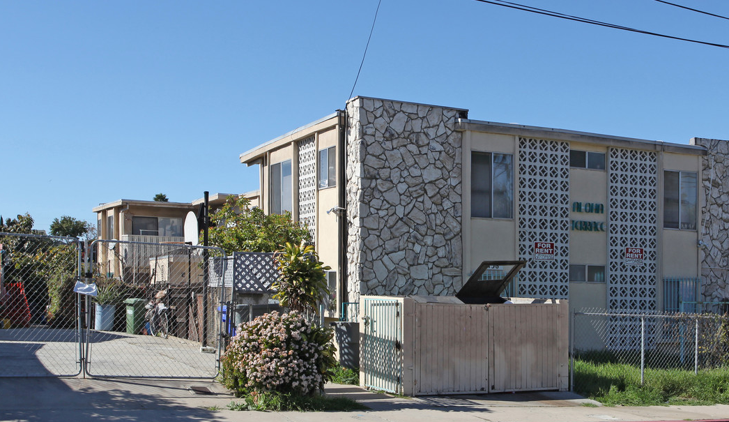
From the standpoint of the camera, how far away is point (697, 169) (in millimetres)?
20731

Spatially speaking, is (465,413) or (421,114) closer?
(465,413)

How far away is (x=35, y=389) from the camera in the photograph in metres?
11.3

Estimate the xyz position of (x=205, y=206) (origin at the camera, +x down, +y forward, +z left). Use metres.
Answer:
(-0.11, 16.57, 3.51)

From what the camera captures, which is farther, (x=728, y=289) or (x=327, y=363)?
(x=728, y=289)

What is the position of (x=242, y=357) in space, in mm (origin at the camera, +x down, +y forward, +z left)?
(2310, 11723, 1928)

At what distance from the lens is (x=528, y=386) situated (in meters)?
13.8

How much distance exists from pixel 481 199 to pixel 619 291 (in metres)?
4.79

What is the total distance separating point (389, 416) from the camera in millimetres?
11092

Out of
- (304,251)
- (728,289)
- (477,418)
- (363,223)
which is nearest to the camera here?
(477,418)

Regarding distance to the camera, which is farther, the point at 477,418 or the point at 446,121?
the point at 446,121

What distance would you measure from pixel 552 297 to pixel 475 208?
3.10 m

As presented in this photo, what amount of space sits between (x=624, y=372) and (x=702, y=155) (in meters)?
8.55

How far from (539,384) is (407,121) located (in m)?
6.88

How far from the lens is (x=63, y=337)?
59.2ft

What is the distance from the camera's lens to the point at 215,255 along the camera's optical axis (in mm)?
18495

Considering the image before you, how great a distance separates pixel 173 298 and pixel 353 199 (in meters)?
6.85

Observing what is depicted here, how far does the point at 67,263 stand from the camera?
79.0ft

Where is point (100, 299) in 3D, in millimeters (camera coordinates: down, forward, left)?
(2525, 21350, 7509)

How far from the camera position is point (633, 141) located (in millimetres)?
19838

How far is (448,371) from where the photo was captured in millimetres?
13189

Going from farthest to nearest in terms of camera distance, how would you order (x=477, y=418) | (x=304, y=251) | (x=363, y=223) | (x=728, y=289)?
(x=728, y=289)
(x=363, y=223)
(x=304, y=251)
(x=477, y=418)

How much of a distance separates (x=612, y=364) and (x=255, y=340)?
9.04m
